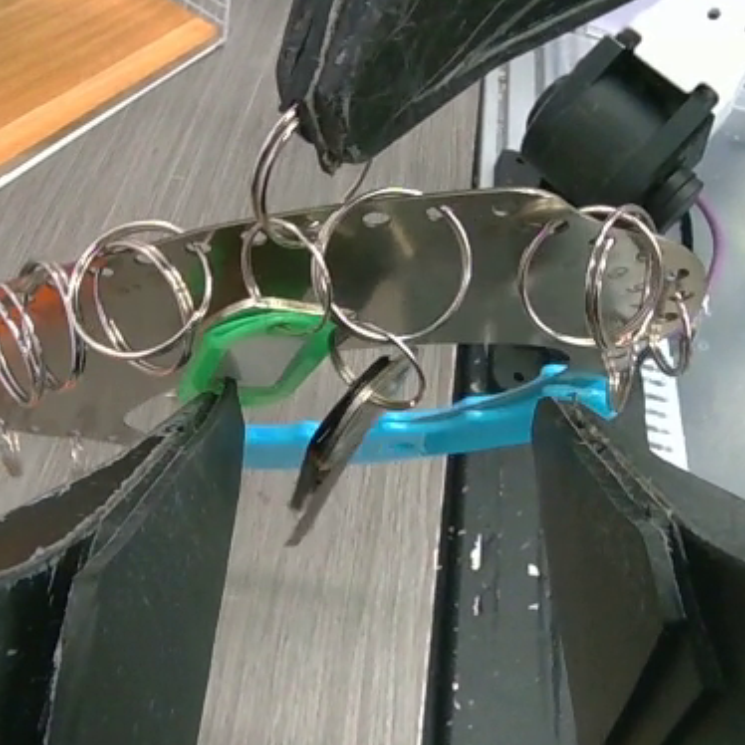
(1) Name the horizontal side of the gripper, as seen in the picture, where the green tag seen at x=248, y=321 is.
Solution: Left.
(2) To get to the key seen at x=337, y=437, does the green tag seen at x=248, y=321 need to travel up or down in the frame?
Solution: Down.
